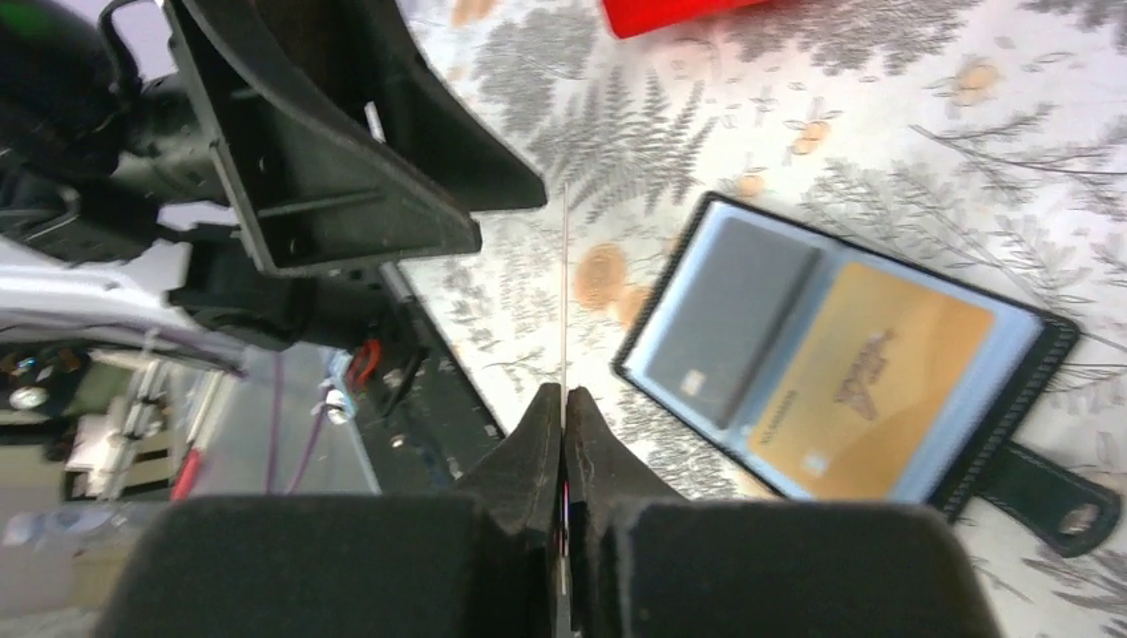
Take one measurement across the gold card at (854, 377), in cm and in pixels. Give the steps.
Real size: about 5.2 cm
Endpoints: (800, 348), (934, 421)
Apparent size = sqrt((934 - 800)^2 + (421 - 348)^2) = 153 px
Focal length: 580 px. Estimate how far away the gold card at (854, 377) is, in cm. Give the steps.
Distance from the camera = focal length * real size / apparent size = 580 * 5.2 / 153 = 19.7 cm
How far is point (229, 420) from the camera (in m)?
0.762
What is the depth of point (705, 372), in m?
0.257
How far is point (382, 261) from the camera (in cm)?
20.3
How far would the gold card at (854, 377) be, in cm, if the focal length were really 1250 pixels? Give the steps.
Distance from the camera = focal length * real size / apparent size = 1250 * 5.2 / 153 = 42.5 cm
